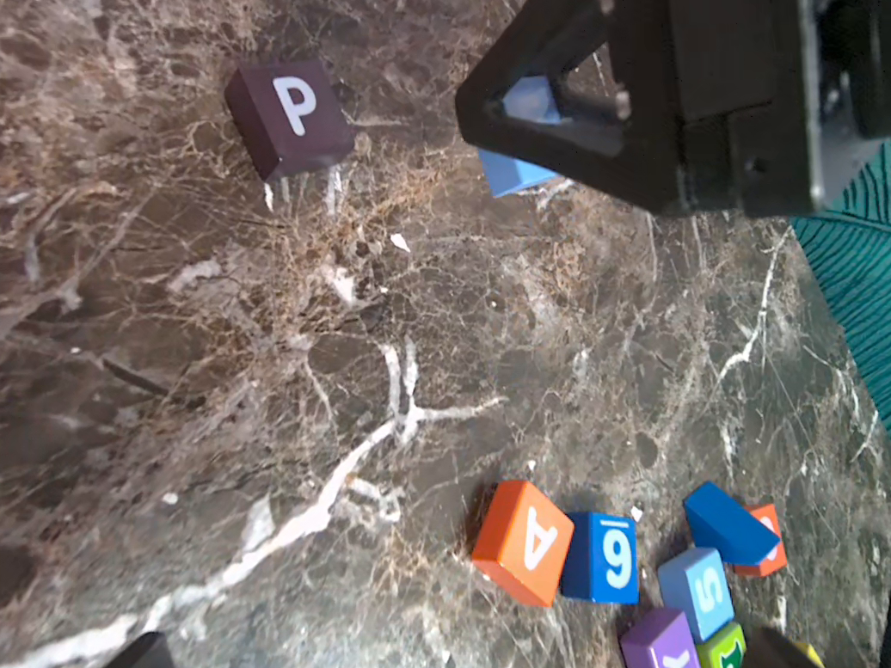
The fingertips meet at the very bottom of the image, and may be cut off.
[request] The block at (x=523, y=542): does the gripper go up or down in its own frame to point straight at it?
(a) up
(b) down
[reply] b
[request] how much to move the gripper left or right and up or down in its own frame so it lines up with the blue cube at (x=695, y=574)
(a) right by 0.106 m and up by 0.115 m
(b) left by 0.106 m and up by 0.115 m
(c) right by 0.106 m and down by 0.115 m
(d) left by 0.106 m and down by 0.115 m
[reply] c
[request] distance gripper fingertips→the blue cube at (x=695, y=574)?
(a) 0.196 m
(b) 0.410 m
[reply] a
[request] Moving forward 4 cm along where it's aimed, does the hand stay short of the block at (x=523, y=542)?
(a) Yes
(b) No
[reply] a
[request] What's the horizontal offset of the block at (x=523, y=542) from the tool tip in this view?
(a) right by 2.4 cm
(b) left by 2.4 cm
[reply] a
